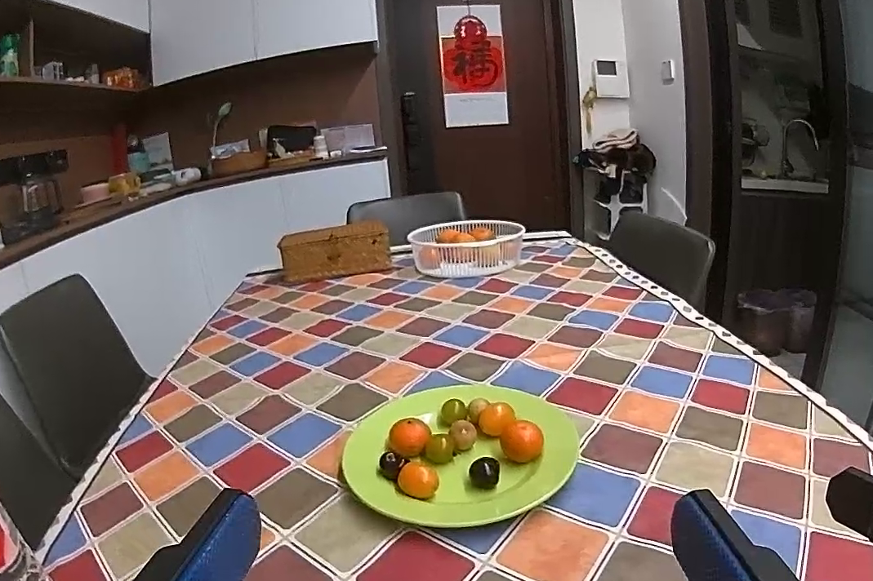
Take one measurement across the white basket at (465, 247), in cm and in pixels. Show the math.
True size: about 23.9 cm
Edge pixels: (410, 251), (522, 245)
Size in pixels = sqrt((522 - 410)^2 + (251 - 245)^2) = 112 px
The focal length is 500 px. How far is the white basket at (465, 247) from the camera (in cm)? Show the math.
Depth = focal length * true size / size in pixels = 500 * 23.9 / 112 = 106.7 cm
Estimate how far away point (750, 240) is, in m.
2.044
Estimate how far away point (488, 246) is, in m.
1.006
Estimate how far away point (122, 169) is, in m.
1.896
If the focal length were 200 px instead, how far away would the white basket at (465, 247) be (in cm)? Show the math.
Depth = focal length * true size / size in pixels = 200 * 23.9 / 112 = 42.7 cm
